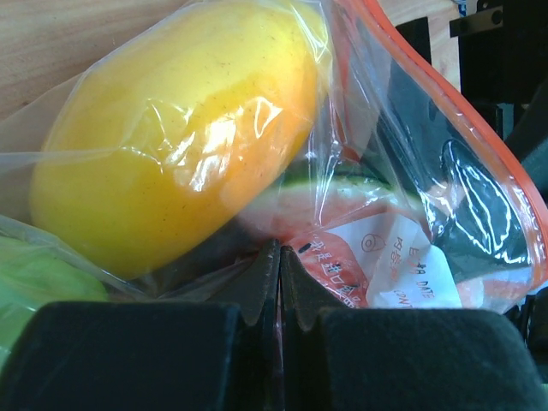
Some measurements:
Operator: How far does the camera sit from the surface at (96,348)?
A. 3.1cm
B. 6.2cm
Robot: A
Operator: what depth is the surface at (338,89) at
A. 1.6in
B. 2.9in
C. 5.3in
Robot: C
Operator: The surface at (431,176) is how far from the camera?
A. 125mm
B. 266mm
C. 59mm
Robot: A
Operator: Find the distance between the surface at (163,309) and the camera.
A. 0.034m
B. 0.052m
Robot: A
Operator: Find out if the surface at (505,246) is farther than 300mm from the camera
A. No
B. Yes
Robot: A
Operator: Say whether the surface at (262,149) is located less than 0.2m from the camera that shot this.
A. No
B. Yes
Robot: B
